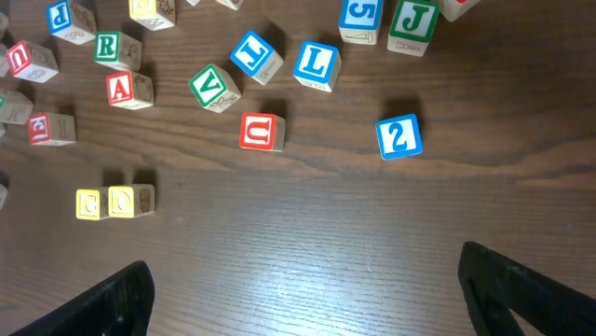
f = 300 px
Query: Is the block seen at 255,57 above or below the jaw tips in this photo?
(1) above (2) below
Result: 1
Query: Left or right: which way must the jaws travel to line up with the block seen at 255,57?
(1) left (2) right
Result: 1
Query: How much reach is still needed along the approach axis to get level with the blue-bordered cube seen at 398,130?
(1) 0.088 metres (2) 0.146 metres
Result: 2
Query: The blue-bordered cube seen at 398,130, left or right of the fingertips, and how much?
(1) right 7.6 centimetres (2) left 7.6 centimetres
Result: 1
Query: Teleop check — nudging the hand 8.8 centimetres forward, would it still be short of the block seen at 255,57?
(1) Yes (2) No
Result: 1
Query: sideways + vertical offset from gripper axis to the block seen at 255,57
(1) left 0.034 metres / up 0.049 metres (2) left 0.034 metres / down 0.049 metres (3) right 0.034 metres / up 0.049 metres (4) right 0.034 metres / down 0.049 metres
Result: 1
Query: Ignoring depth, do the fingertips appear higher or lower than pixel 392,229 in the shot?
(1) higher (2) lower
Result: 2
